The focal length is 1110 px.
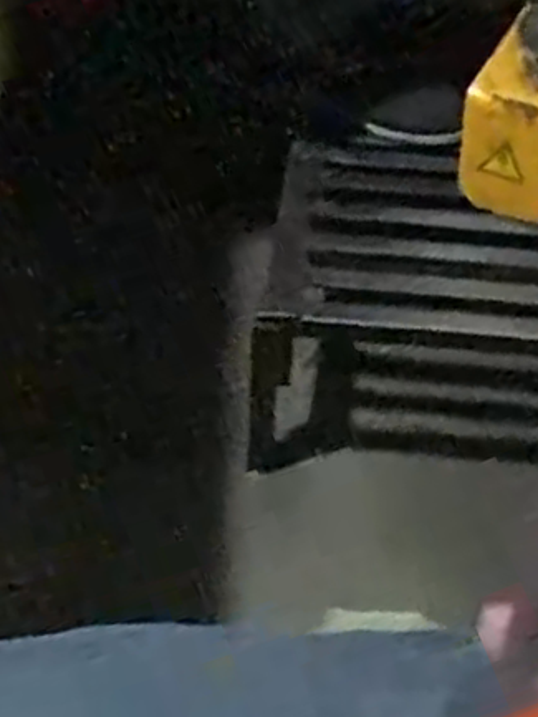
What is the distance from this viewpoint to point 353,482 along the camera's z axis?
1.32 m

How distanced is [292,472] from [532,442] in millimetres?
296

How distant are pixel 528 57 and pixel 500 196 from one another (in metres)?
0.16

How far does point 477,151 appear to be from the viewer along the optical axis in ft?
3.95

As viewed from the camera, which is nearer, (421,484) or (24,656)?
(24,656)

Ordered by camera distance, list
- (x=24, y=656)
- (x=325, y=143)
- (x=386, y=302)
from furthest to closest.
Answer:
(x=325, y=143)
(x=386, y=302)
(x=24, y=656)

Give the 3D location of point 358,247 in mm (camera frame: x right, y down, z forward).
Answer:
(99, -123, 1224)

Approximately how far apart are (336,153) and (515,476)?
44.4cm

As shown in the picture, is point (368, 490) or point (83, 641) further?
point (368, 490)

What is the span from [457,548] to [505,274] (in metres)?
0.37

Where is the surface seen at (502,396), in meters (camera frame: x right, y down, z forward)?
(0.277, 0.045, 1.314)

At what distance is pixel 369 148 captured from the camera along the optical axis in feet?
4.29

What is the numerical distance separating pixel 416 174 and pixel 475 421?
30.3cm

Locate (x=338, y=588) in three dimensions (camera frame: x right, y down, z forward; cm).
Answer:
(8.4, 27.2, 133.7)

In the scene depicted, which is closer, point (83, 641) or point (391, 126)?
point (83, 641)

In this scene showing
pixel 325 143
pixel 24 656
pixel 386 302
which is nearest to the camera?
pixel 24 656

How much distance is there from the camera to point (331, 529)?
1.32 metres

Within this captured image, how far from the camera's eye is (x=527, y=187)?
1.22 metres

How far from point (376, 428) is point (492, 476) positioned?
0.16 meters

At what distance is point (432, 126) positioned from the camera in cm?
133.8

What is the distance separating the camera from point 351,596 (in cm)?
134.0

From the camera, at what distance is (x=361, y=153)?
1.31 metres

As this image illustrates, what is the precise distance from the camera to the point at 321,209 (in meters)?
1.26
